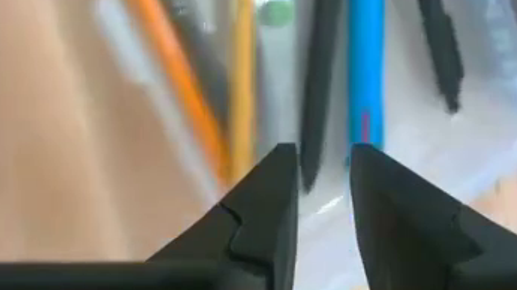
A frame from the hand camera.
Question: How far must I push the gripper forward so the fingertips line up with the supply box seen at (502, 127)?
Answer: About 88 mm

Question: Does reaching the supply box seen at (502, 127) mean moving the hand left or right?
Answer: Right

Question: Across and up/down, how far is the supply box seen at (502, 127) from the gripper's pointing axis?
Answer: 83 mm right, 34 mm down

